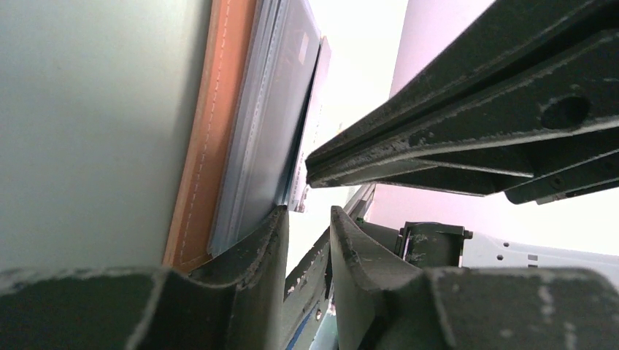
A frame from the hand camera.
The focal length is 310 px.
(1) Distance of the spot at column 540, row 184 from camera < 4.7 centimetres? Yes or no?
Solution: no
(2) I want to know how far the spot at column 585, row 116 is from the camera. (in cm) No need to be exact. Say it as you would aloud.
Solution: seven centimetres
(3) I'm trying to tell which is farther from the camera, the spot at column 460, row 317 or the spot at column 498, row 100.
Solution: the spot at column 498, row 100
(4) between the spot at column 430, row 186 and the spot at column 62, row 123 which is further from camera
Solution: the spot at column 430, row 186
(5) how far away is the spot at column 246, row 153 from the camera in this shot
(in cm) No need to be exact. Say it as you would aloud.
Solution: ten centimetres
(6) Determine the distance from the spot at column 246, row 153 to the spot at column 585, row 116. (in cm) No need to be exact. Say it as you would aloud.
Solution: nine centimetres
